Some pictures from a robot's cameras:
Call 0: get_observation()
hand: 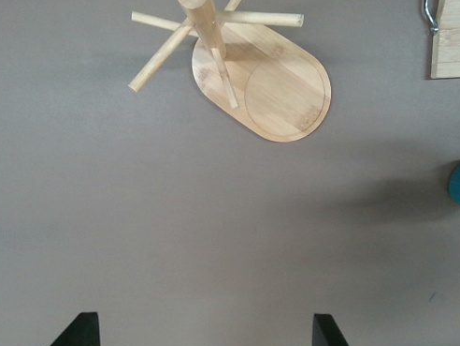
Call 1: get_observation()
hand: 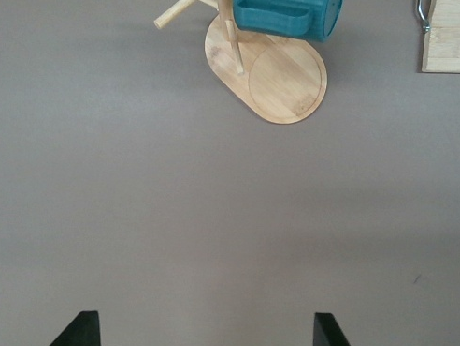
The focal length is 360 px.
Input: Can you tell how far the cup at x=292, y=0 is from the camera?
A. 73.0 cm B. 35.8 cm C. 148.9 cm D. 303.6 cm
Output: B
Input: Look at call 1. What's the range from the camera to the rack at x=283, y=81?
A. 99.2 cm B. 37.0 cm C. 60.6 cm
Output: C
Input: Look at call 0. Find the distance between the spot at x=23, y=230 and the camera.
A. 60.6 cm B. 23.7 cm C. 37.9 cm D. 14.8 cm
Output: A
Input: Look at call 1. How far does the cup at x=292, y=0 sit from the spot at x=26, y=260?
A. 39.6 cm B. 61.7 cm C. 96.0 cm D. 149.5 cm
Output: B
